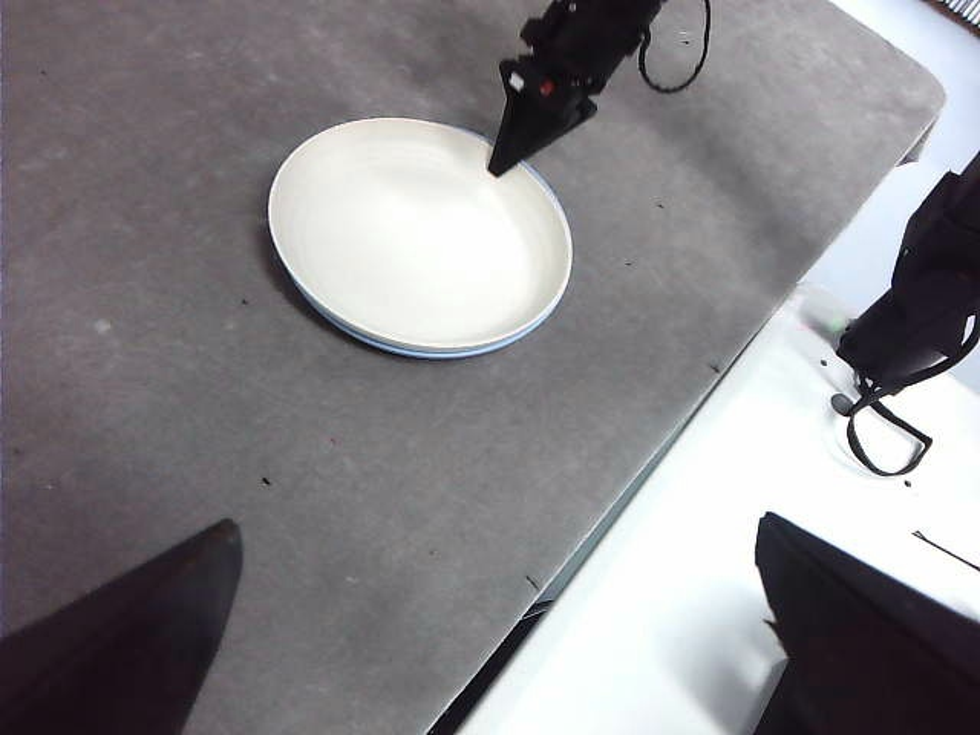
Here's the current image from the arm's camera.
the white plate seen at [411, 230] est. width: 20.6 cm
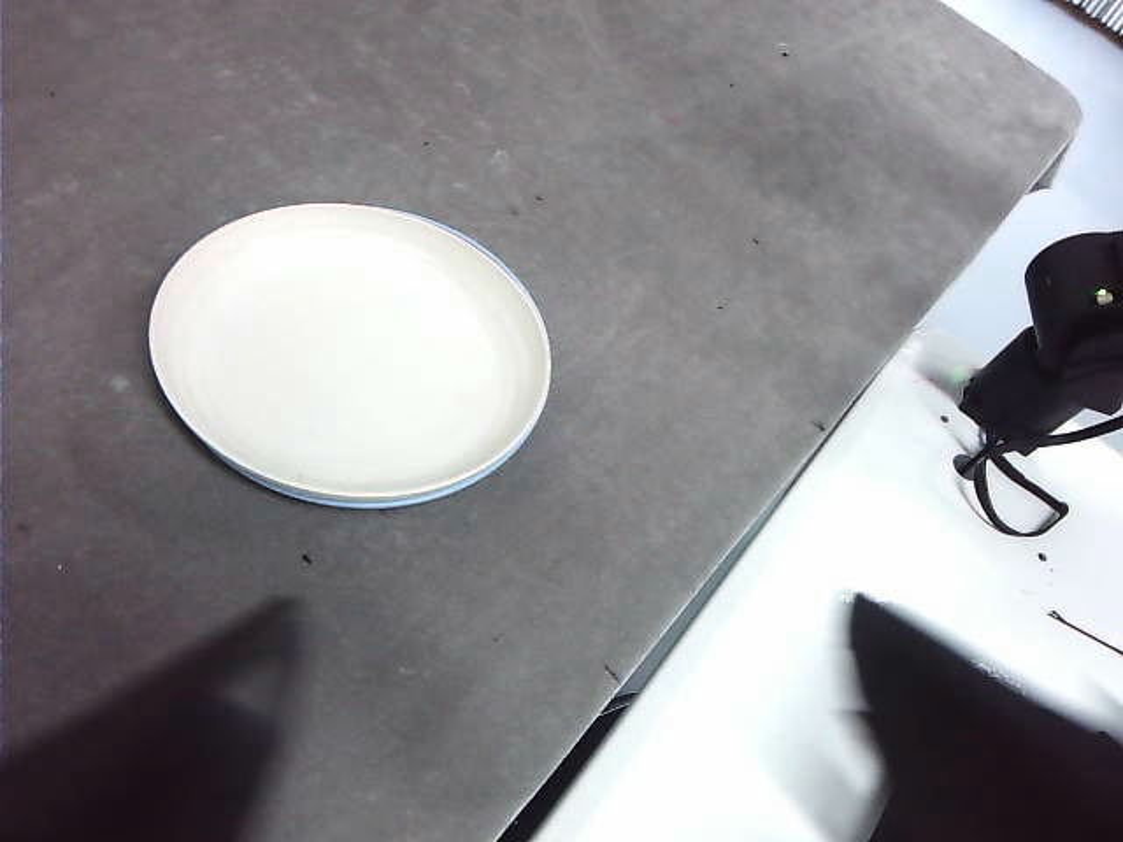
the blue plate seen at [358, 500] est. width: 21.1 cm
